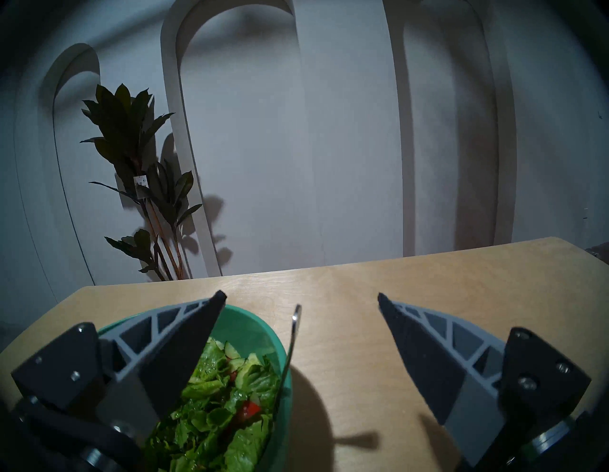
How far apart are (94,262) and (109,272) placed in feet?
0.58

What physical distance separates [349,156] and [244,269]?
42.70 inches

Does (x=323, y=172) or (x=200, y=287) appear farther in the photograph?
(x=323, y=172)

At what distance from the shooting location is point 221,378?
0.613ft

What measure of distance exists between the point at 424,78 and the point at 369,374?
171.2 cm

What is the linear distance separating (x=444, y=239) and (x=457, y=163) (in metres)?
0.53

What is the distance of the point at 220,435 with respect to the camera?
0.14 metres

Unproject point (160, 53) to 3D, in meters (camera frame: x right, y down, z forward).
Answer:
(-0.821, -1.065, 1.123)

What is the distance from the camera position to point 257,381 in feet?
0.57

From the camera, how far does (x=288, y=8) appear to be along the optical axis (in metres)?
1.19

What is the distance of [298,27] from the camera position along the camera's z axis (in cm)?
108.8

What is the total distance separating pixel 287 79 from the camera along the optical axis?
4.368 feet

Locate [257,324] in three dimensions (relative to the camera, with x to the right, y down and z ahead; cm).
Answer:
(-3.8, 7.8, 20.1)

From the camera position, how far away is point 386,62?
112.3cm

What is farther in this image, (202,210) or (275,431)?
(202,210)

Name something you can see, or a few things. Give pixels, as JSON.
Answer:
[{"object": "spoon", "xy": [292, 340]}]

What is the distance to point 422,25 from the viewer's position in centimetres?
119.0

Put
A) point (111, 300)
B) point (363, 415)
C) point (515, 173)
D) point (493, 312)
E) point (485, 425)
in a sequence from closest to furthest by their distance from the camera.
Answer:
point (485, 425), point (363, 415), point (493, 312), point (111, 300), point (515, 173)
